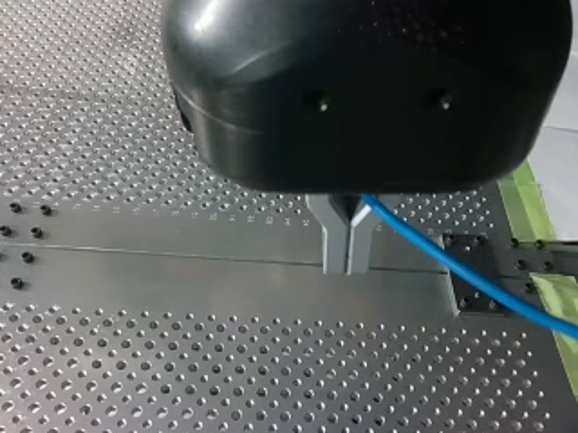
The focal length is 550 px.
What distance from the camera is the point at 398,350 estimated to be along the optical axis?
1.644 feet

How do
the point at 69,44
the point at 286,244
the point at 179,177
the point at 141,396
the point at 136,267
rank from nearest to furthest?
the point at 141,396
the point at 136,267
the point at 286,244
the point at 179,177
the point at 69,44

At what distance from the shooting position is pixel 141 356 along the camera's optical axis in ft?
1.560

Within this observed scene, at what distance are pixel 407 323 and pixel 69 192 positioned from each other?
0.375 meters

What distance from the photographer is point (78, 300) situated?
506 mm

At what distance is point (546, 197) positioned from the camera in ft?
2.148

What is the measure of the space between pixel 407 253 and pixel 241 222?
18.0 cm

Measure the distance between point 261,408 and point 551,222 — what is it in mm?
401

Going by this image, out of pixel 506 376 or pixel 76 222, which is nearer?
pixel 506 376

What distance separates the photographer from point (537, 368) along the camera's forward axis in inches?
19.75

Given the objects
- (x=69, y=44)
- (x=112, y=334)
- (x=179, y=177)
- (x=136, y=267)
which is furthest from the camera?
(x=69, y=44)

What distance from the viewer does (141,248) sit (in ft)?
1.810

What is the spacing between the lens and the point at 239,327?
50.3 centimetres

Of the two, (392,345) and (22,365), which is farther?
(392,345)

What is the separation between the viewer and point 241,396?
1.508ft

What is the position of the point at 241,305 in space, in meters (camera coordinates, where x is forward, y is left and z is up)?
(0.518, 0.045, -0.085)

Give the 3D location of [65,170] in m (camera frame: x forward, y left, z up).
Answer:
(0.611, 0.243, 0.050)

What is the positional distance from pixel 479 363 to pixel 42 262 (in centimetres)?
42.3

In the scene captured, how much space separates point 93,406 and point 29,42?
0.533m

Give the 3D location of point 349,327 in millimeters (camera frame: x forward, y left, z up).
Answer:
(513, -57, -105)

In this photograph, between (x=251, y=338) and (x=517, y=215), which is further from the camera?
(x=517, y=215)

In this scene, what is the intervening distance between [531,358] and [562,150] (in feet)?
1.090

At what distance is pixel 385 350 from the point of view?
0.500 m
